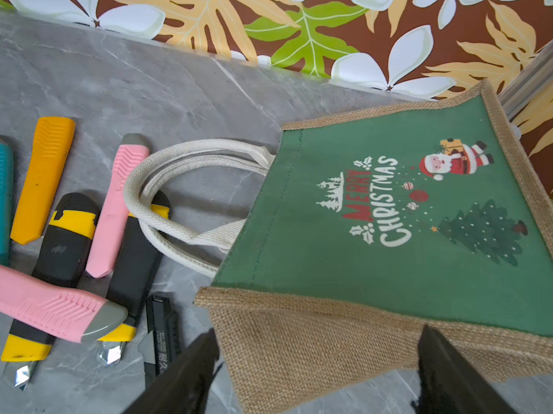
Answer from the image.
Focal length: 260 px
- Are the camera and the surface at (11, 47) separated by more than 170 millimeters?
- Yep.
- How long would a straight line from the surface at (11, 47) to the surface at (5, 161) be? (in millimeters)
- I'd say 191 millimeters.
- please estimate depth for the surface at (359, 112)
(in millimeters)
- Somewhere near 317 millimeters.
